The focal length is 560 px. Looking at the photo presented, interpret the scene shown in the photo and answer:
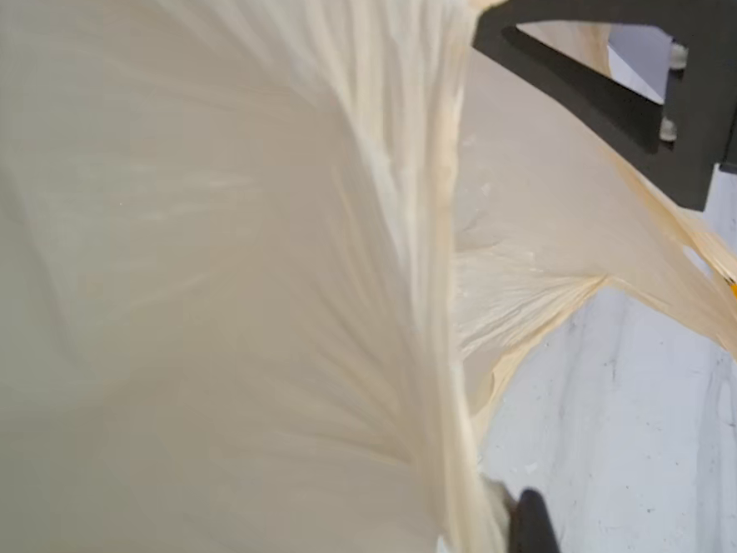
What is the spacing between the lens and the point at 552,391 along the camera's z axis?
0.397 meters

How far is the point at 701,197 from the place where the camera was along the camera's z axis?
0.122 m

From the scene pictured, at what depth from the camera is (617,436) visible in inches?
15.30

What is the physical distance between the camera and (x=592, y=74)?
13.0 cm

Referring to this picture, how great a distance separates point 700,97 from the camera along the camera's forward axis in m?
0.104

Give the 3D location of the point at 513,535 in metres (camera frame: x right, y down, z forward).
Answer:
(0.021, 0.035, 0.083)

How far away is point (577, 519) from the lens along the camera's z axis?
362 mm

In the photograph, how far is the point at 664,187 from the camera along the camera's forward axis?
12.7 centimetres

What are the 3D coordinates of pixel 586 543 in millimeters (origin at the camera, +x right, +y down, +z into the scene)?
(141, 160, 357)

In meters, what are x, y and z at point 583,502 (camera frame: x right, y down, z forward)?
(0.143, 0.140, 0.367)

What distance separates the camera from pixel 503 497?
0.090 metres

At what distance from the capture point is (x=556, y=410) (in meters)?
0.392
